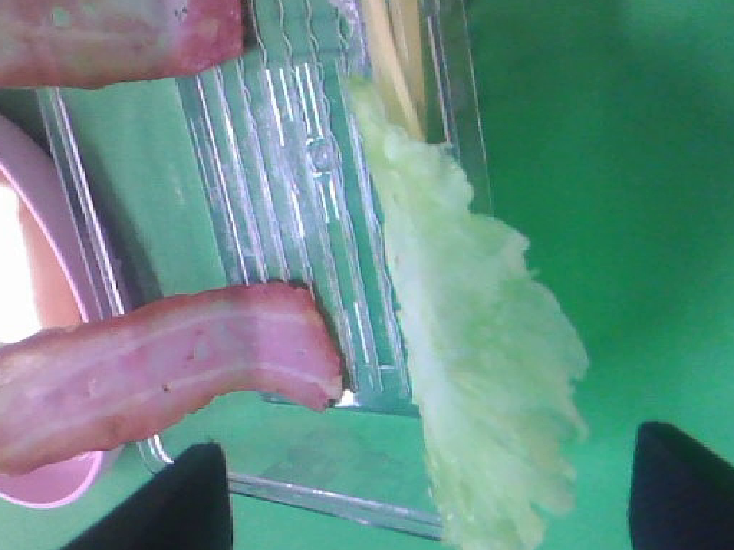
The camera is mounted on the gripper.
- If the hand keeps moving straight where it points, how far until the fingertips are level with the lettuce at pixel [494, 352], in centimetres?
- 3.2 centimetres.
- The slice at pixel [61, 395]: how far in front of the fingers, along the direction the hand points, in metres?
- 0.104 metres.
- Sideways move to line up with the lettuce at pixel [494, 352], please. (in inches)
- Right: 0.7 inches.
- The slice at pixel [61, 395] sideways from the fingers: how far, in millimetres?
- Left: 110 millimetres.
